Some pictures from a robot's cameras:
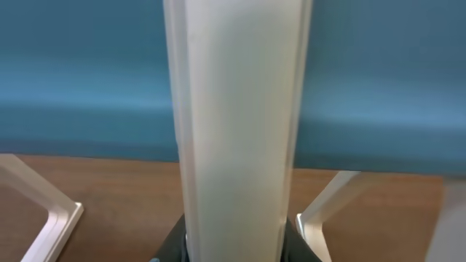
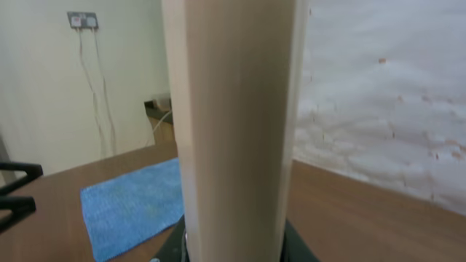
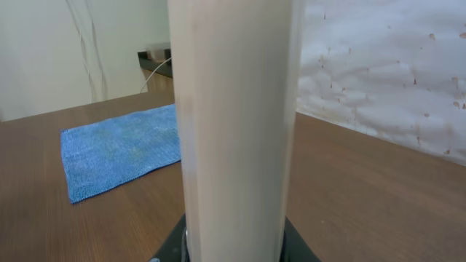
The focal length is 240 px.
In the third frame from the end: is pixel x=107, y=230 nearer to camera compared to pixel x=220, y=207 nope
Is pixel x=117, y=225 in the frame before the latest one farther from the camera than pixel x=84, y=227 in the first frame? yep
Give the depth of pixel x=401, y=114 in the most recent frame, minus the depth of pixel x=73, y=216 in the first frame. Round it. 14 centimetres
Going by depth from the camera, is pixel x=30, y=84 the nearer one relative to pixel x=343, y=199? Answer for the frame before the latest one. nope
